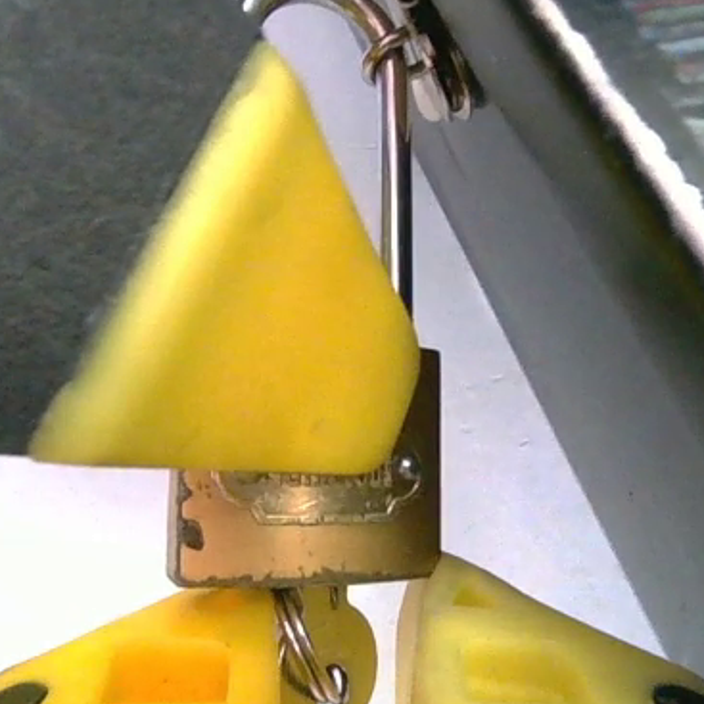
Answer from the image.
Query: how far is the key seen at (338, 689) off the gripper centerline, left or right?
Result: left: 0.001 meters
Query: Figure out if the end effector must move up or down in its own image frame to point at the padlock seen at (304, 536).
Result: up
Query: What left-right shift would put the TCP in line with the padlock seen at (304, 536)?
Result: left: 0.005 meters
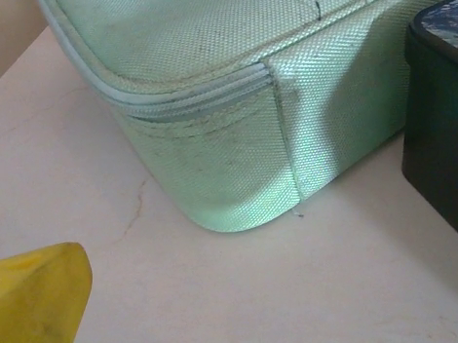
Query: how far is the green case seen at (254, 31) off the gripper centerline, left or right?
Result: left: 0.009 meters
Query: Figure out if the end effector must move up or down in its own image frame to point at the green case seen at (254, 31).
Result: up
